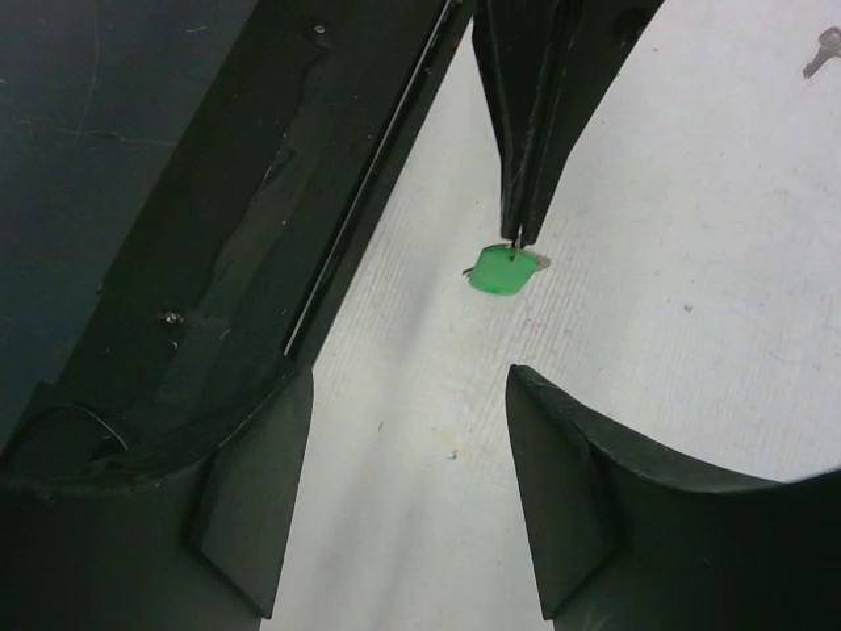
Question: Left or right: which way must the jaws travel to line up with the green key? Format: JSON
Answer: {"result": "right"}

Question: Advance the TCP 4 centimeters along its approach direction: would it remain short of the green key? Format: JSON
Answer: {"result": true}

